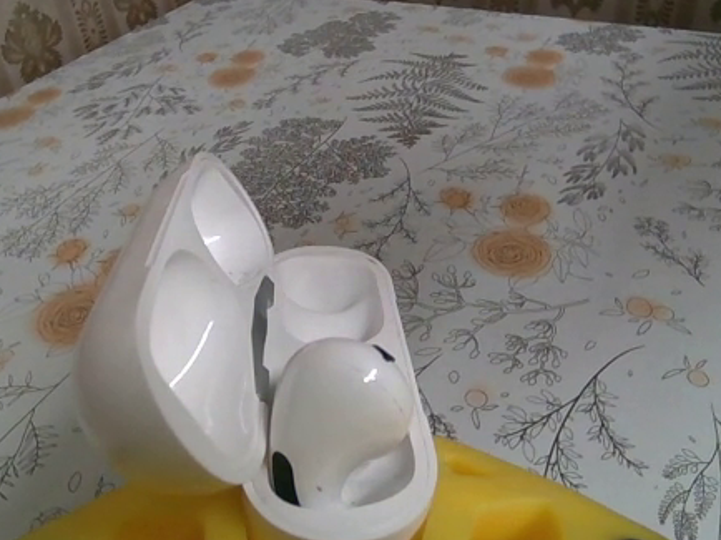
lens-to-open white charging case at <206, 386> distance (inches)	2.6
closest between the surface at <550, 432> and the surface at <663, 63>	surface at <550, 432>
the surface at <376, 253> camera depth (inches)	13.4
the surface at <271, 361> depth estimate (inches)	3.2
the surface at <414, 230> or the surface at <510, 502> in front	surface at <510, 502>
